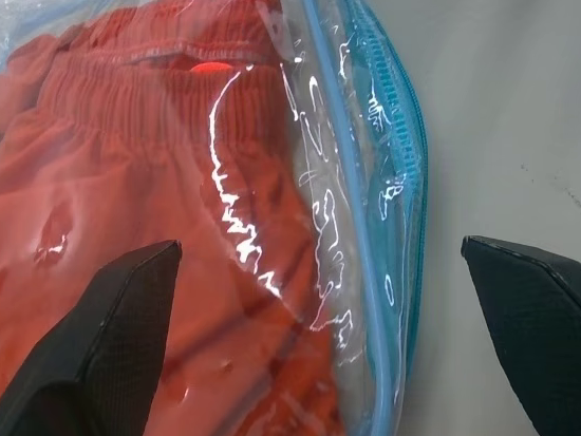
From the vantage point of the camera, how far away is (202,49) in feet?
0.508

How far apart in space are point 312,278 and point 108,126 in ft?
0.314

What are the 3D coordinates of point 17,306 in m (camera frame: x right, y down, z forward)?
(-0.093, 0.030, 0.136)

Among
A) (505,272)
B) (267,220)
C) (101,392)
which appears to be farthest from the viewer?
(267,220)

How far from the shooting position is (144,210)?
0.139m

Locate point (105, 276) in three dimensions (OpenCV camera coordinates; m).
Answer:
(-0.033, 0.010, 0.073)

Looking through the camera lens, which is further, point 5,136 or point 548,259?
point 5,136

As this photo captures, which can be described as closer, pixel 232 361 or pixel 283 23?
pixel 232 361

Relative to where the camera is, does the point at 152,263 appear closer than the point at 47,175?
Yes

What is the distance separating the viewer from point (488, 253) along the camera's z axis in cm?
9.1

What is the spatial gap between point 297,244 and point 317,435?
52 millimetres

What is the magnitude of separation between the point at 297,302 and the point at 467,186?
0.256 feet

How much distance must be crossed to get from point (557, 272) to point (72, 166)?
15.1cm

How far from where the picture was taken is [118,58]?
165 millimetres

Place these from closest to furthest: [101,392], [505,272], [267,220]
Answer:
[101,392] < [505,272] < [267,220]

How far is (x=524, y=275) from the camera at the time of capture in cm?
8.0

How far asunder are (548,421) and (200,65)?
14.4 centimetres

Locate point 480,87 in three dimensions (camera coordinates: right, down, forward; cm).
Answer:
(7.4, -5.2, 16.6)

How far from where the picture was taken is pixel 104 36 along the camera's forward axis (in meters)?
0.174

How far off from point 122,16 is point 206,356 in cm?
14.8

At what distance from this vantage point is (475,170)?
15.4 centimetres

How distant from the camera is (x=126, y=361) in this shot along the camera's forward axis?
0.219ft

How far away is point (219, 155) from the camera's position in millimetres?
141
